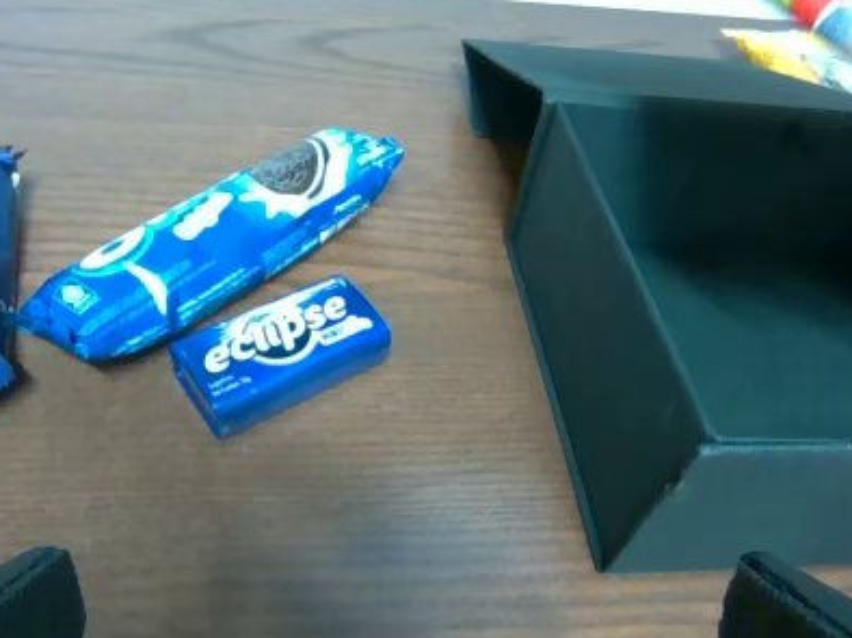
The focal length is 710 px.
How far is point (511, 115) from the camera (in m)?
0.43
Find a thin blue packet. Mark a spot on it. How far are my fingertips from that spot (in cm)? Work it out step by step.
Where the fingertips would meet: at (389, 590), depth: about 9.5 cm
Thin blue packet: at (215, 245), depth: about 27.9 cm
Ahead = object depth - fingertip depth = 27.9 - 9.5 = 18.4 cm
Right of the fingertips: about -7.1 cm
Down from the fingertips: about -7.2 cm
Straight-line distance = sqrt(ahead^2 + right^2 + down^2) = sqrt(18.4^2 + (-7.1)^2 + (-7.2)^2) = 21.0 cm
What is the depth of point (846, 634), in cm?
6.9
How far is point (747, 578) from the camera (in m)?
0.09
